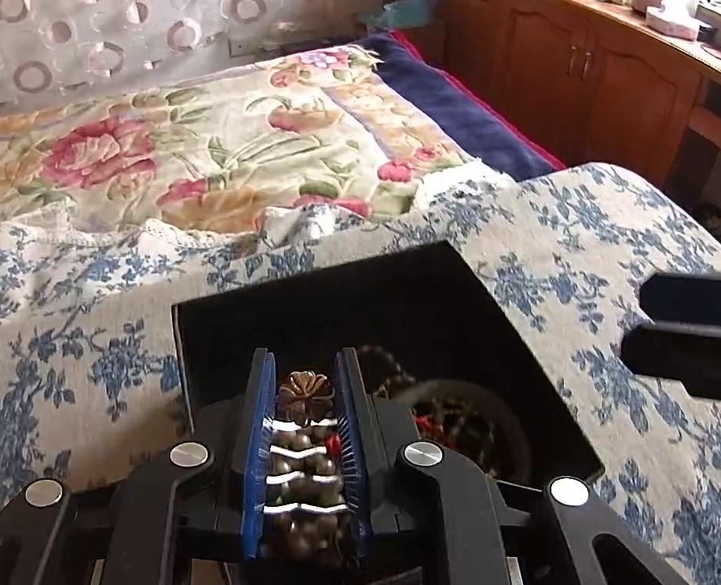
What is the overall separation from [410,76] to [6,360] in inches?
46.04

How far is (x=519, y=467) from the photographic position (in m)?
0.181

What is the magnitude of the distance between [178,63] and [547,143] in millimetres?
1478

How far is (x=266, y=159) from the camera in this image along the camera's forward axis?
87.5 cm

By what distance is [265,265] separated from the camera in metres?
0.281

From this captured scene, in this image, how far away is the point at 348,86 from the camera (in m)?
1.117

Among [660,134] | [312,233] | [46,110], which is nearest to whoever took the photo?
[312,233]

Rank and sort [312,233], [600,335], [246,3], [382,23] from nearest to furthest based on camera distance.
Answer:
[600,335]
[312,233]
[382,23]
[246,3]

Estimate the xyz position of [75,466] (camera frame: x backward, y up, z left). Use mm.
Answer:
(-184, -86, 130)

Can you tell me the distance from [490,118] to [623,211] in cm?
75.9

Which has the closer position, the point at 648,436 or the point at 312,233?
the point at 648,436

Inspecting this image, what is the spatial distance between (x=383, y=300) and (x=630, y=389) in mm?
149

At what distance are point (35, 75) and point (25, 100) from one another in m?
0.115

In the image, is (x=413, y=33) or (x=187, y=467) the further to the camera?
(x=413, y=33)

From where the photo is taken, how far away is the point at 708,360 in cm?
10.3

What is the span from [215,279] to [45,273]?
20.09 inches

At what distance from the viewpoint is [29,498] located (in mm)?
59

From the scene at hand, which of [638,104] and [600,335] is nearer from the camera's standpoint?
[600,335]

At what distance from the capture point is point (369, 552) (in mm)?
70

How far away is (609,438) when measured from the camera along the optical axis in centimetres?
21.2

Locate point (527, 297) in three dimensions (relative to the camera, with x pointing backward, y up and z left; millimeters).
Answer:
(-275, -4, -100)

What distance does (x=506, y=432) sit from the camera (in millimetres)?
190

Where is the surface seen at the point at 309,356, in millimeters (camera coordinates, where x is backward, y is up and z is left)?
(-225, -31, 24)
